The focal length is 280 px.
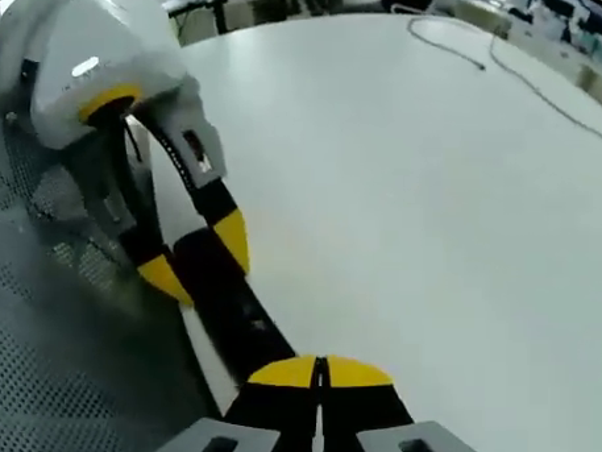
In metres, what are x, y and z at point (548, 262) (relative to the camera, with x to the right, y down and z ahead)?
(0.225, 0.036, 0.178)

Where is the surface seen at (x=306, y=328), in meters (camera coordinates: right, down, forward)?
(0.003, 0.067, 0.172)

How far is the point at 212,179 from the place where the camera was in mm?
160

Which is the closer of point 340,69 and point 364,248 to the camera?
point 364,248

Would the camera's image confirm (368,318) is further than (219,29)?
No

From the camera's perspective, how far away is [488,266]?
0.18m

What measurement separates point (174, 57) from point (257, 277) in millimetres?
150

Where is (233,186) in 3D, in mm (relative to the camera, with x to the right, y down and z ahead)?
(-61, -36, 247)

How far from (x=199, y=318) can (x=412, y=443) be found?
16.1 centimetres

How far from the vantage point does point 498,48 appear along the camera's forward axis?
22.27 inches

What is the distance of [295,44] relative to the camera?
0.48m

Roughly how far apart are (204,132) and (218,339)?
0.12 metres

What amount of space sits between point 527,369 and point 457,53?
0.64m

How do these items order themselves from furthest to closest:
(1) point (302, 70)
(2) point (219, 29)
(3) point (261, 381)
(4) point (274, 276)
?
(2) point (219, 29)
(1) point (302, 70)
(4) point (274, 276)
(3) point (261, 381)

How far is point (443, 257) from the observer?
0.19 metres

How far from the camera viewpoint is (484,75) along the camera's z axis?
405 mm

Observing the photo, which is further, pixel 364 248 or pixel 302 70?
pixel 302 70

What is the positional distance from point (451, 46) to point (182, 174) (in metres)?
0.69

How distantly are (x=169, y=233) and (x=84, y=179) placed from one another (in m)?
0.10

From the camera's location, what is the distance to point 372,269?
194mm

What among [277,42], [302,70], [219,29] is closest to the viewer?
[302,70]

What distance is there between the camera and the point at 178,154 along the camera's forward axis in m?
0.14

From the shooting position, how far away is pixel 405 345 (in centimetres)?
16.0
